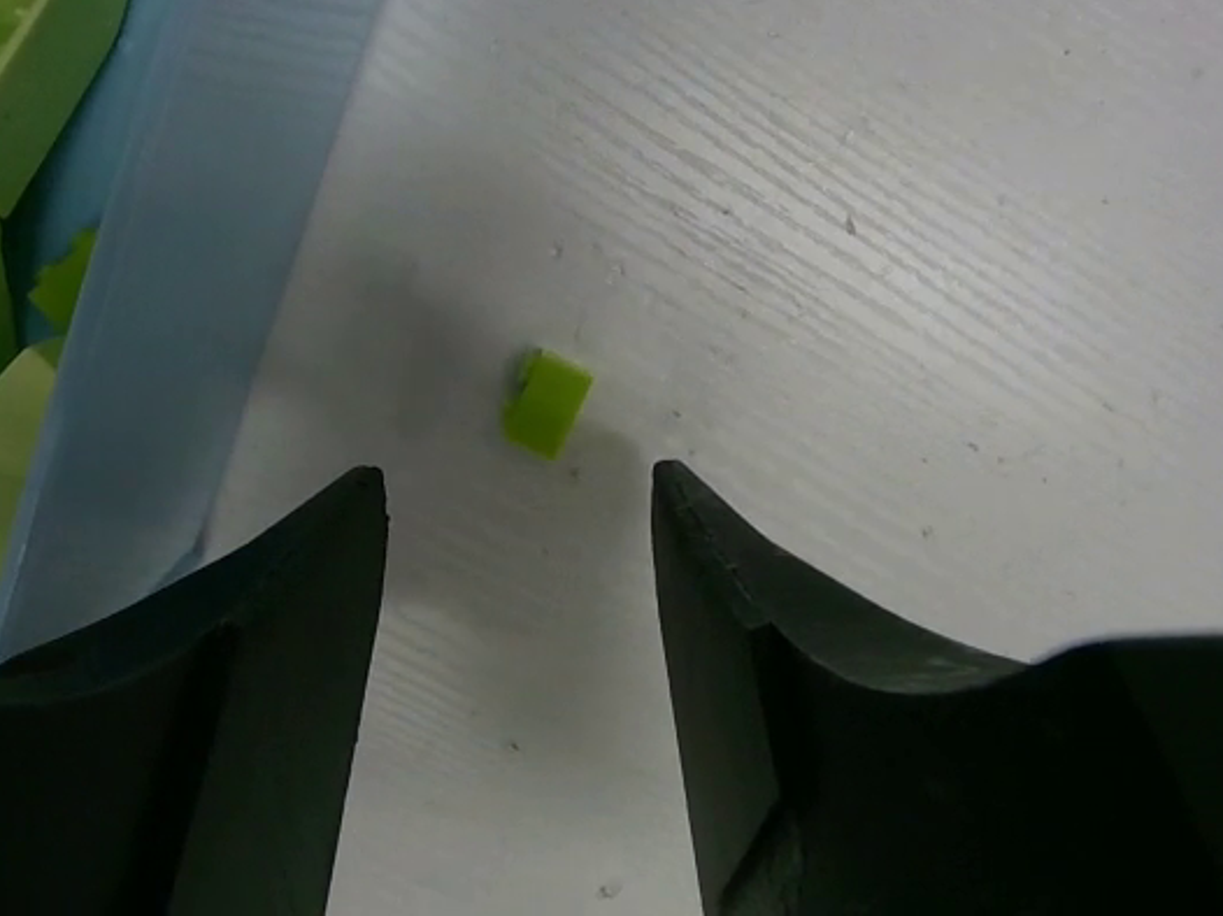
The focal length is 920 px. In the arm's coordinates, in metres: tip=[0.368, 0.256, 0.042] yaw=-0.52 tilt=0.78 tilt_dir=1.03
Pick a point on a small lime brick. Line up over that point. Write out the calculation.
Small lime brick: at (538, 421)
Where the gripper would land: (520, 468)
Offset right in the picture ≈ 0.004 m
Offset up in the picture ≈ 0.009 m
Picture right, in the arm's axes = (cos(yaw), sin(yaw)) = (cos(-0.52), sin(-0.52)) = (0.868, -0.497)
Picture up, in the arm's axes = (-sin(yaw), cos(yaw)) = (0.497, 0.868)
Move = offset right × picture right + offset up × picture up = 0.004 × (0.868, -0.497) + 0.009 × (0.497, 0.868) = (0.008, 0.006) m
Goal = tip + move = (0.368, 0.256) + (0.008, 0.006) = (0.376, 0.262) m
Length of the move = √(0.008² + 0.006²) = 0.010 m
Lined up before moving (within 0.02 m)? 0.010 < 0.02, so yes
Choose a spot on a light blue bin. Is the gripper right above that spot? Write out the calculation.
Light blue bin: at (198, 142)
Where the gripper would land: (520, 468)
Offset right in the picture ≈ -0.030 m
Offset up in the picture ≈ 0.047 m
Picture right, in the arm's axes = (cos(yaw), sin(yaw)) = (cos(-0.52), sin(-0.52)) = (0.868, -0.497)
Picture up, in the arm's axes = (-sin(yaw), cos(yaw)) = (0.497, 0.868)
Move = offset right × picture right + offset up × picture up = -0.030 × (0.868, -0.497) + 0.047 × (0.497, 0.868) = (-0.003, 0.056) m
Goal = tip + move = (0.368, 0.256) + (-0.003, 0.056) = (0.365, 0.312) m
Length of the move = √((-0.003)² + 0.056²) = 0.056 m
Lined up (within 0.02 m)? 0.056 ≥ 0.02, so no
